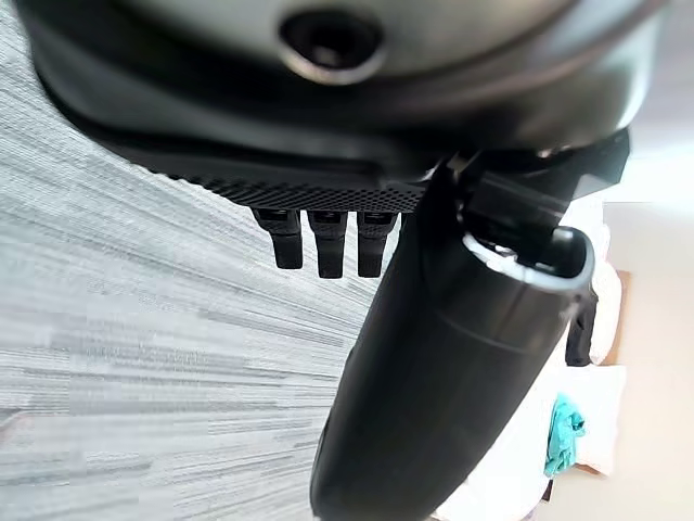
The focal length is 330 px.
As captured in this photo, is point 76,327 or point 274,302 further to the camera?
point 274,302

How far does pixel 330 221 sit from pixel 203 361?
65.2 centimetres

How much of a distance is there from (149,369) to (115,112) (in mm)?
685

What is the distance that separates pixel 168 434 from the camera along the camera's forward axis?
0.654 m

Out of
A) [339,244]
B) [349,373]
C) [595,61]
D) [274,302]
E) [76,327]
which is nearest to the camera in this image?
[595,61]

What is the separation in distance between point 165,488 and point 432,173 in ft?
2.834

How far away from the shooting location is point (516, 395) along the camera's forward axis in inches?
2.38

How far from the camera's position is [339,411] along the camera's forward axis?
76 millimetres

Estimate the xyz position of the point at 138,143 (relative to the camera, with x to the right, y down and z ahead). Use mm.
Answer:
(-38, -22, 56)

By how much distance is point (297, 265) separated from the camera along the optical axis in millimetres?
187

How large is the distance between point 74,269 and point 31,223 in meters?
0.082

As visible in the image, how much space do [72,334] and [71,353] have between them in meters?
0.030

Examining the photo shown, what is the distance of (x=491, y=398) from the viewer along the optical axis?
5.9 centimetres

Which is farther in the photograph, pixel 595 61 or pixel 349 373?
pixel 349 373

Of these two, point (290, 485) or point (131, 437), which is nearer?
point (131, 437)

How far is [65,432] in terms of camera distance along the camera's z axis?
52.7 cm

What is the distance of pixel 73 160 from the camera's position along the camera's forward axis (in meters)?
0.480

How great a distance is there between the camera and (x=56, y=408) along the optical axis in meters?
0.514

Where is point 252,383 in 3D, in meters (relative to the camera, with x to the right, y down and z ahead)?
(-0.259, 0.256, 0.773)

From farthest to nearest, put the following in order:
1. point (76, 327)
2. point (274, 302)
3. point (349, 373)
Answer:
point (274, 302) > point (76, 327) > point (349, 373)

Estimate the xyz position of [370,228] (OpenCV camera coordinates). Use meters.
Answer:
(0.003, -0.019, 0.140)

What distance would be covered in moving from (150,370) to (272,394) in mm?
297

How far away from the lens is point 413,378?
61mm
